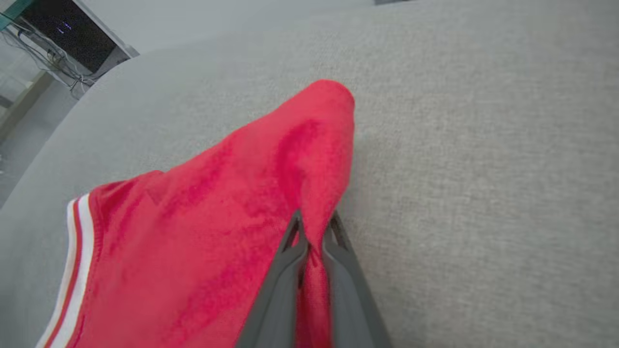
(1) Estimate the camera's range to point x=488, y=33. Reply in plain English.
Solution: In this image, the depth of point x=488, y=33 is roughly 15 centimeters.
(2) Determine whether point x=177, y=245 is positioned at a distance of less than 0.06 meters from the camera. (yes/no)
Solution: No.
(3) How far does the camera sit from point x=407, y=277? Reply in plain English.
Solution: The estimated depth of point x=407, y=277 from the camera is 11 centimeters.
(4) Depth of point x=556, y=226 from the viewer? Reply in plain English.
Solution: The camera is separated from point x=556, y=226 by 9 centimeters.
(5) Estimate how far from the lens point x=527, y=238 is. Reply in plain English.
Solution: Point x=527, y=238 lies at roughly 10 centimeters from the camera.
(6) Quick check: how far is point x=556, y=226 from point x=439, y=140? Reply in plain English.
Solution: The direct distance between point x=556, y=226 and point x=439, y=140 works out to 6 centimeters.
